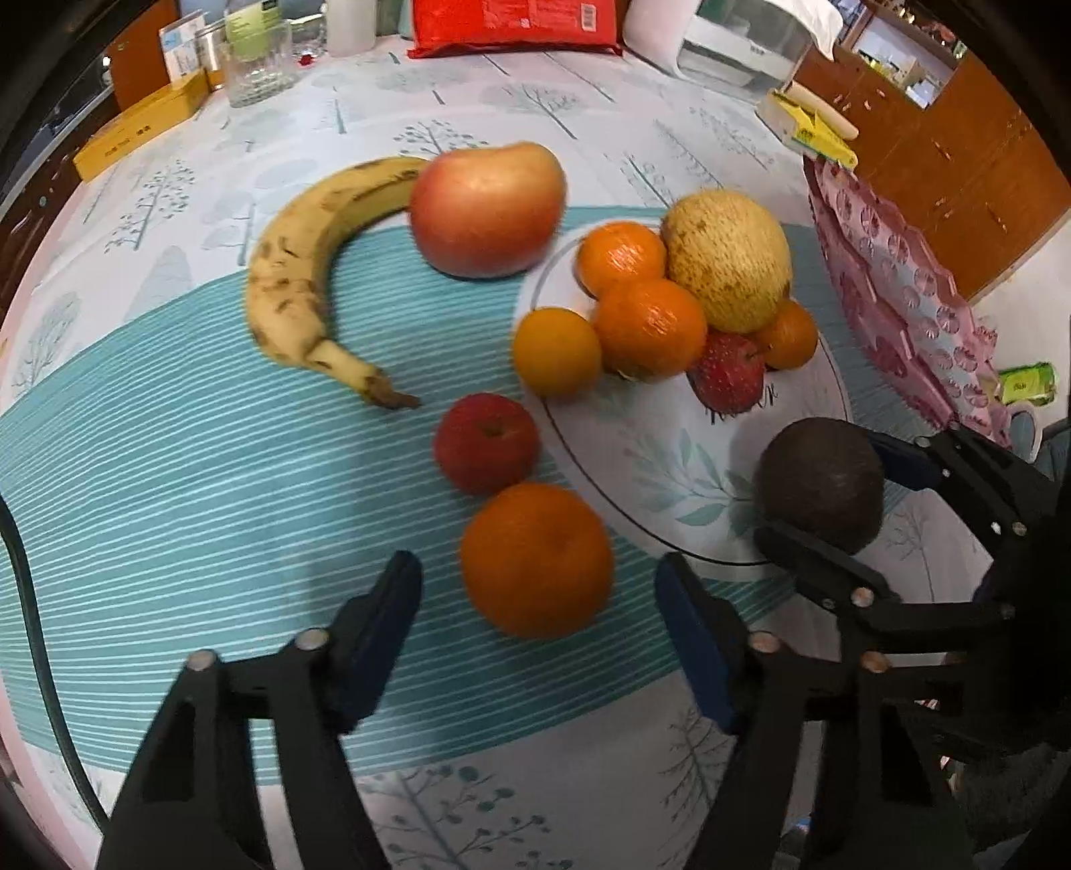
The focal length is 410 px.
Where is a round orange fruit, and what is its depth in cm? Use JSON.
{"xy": [537, 557], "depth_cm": 10.1}
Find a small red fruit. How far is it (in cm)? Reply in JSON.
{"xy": [485, 448], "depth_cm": 12.0}
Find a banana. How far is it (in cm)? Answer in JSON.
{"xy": [302, 237], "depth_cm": 13.5}
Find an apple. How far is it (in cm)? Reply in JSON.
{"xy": [485, 209], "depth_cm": 13.0}
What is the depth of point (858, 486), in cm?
10.8
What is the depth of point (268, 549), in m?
0.122
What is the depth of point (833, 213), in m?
0.151
